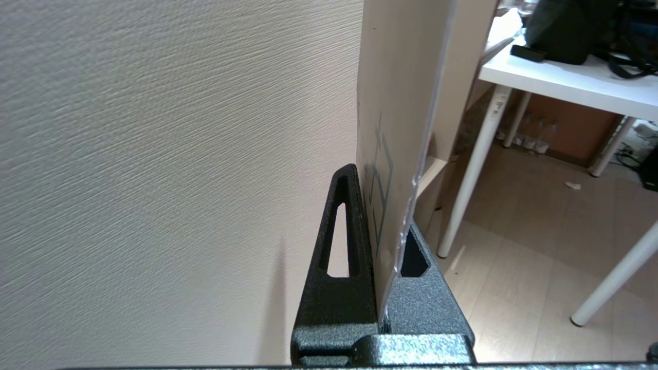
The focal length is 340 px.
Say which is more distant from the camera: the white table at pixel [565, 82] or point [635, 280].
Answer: point [635, 280]
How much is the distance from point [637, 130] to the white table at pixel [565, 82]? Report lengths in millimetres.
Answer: 1575
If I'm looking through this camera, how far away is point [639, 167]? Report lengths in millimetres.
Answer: 1710
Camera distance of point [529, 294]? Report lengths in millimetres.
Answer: 1134
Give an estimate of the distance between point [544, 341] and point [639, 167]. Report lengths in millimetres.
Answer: 1307
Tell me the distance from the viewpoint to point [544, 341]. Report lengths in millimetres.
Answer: 1011
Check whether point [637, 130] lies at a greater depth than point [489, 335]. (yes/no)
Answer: yes
